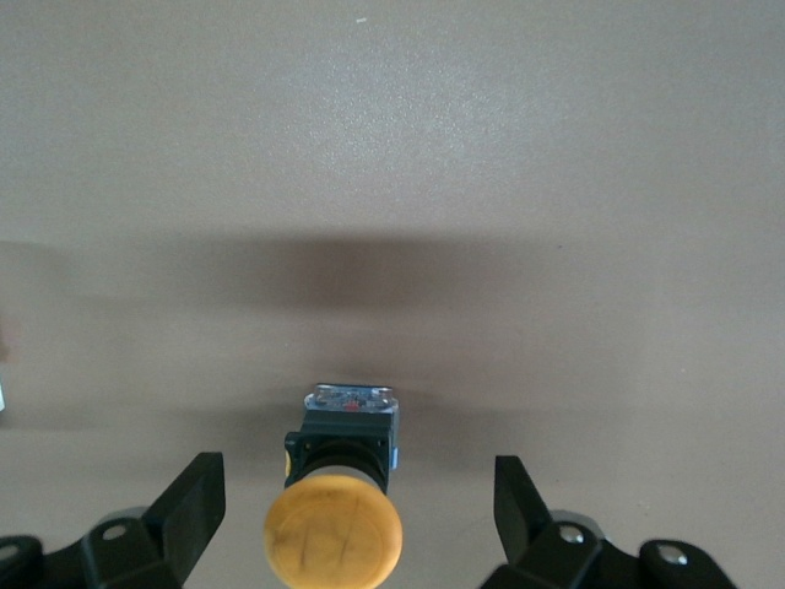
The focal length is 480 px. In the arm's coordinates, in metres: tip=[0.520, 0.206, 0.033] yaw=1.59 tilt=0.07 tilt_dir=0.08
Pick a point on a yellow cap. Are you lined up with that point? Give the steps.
Yellow cap: at (334, 533)
Going straight down, the gripper lands at: (364, 469)
Error right in the image: about -0.006 m
Error up in the image: about 0.002 m
Image right, in the arm's axes = (cos(yaw), sin(yaw)) = (cos(1.59), sin(1.59)) = (-0.019, 1.000)
Image up, in the arm's axes = (-sin(yaw), cos(yaw)) = (-1.000, -0.019)
Move = error right * image right + error up * image up = -0.006 * (-0.019, 1.000) + 0.002 * (-1.000, -0.019) = (-0.002, -0.006) m
New position = tip + move = (0.520, 0.206) + (-0.002, -0.006) = (0.518, 0.200) m
Distance to move = sqrt((-0.002)^2 + (-0.006)^2) = 0.006 m
Lined up (within 0.02 m)? 0.006 < 0.02, so yes
